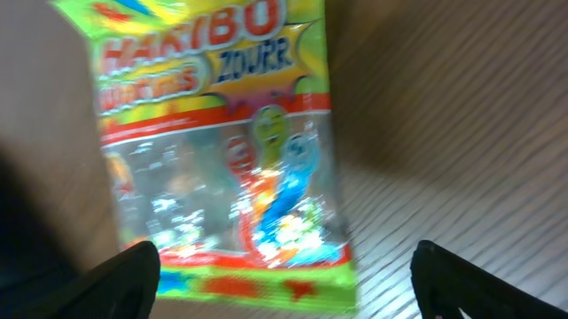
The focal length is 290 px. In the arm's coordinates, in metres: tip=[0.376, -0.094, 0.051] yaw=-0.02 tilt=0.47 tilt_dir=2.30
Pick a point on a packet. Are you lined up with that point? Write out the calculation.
Packet: pixel (209, 66)
Where the gripper would land: (309, 226)
Offset right in the image ≈ -0.048 m
Offset up in the image ≈ 0.074 m
Image right, in the arm's axes = (cos(yaw), sin(yaw)) = (cos(-0.02), sin(-0.02)) = (1.000, -0.020)
Image up, in the arm's axes = (-sin(yaw), cos(yaw)) = (0.020, 1.000)
Move = offset right × image right + offset up × image up = -0.048 × (1.000, -0.020) + 0.074 × (0.020, 1.000) = (-0.047, 0.075) m
Target = tip + move = (0.376, -0.094) + (-0.047, 0.075) = (0.329, -0.019) m
Length of the move = √((-0.047)² + 0.075²) = 0.089 m
Lined up (within 0.02 m)? 0.089 ≥ 0.02, so no
